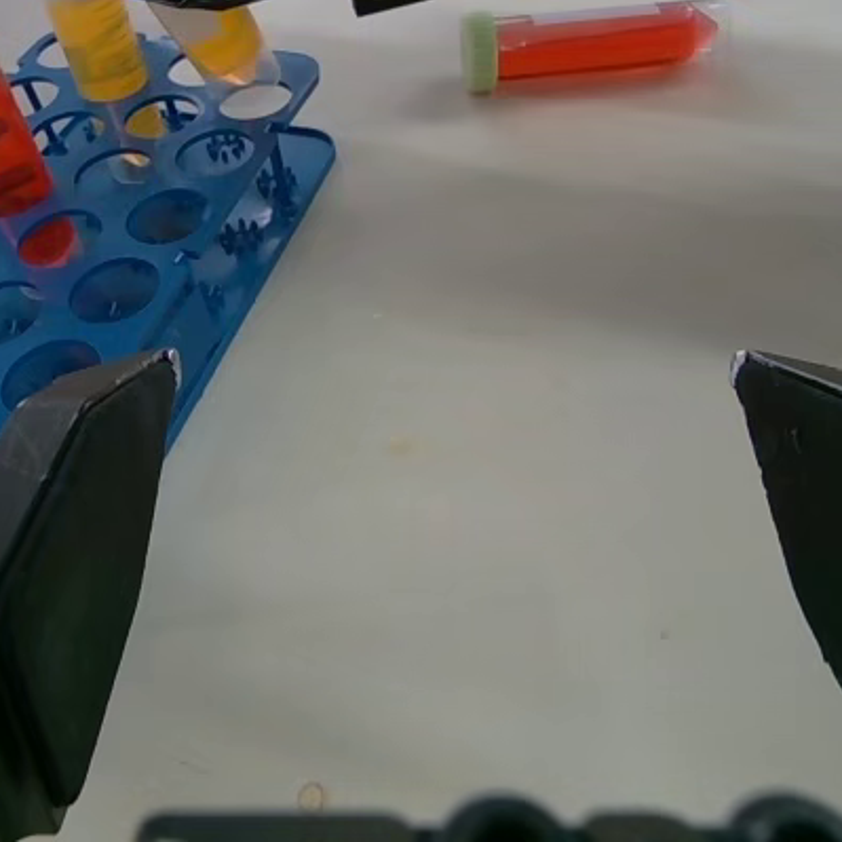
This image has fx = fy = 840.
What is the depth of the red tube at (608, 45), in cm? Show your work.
Actual span ≈ 11.2 cm
Edge pixels: (463, 54), (714, 39)
Apparent span = √((714 - 463)² + (54 - 39)²) = 251 px
Distance from the camera = focal length × actual span / apparent span = 840 × 11.2 / 251 = 37.5 cm
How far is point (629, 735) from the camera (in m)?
0.197
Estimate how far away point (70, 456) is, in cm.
7.0
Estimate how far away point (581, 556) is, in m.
0.230
